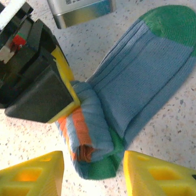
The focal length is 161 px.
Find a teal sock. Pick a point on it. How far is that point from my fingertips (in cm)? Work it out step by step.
Where the fingertips would meet: at (93, 159), depth ≈ 9.3 cm
Teal sock: at (144, 69), depth ≈ 17.5 cm
Ahead = object depth - fingertip depth = 17.5 - 9.3 = 8.2 cm
Right of the fingertips ≈ 5.7 cm
Down from the fingertips ≈ -6.8 cm
Distance = √(ahead² + right² + down²) = √(8.2² + 5.7² + (-6.8)²) = 12.1 cm
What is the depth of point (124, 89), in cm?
17.8
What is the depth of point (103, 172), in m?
0.161
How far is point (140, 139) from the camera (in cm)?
16.6
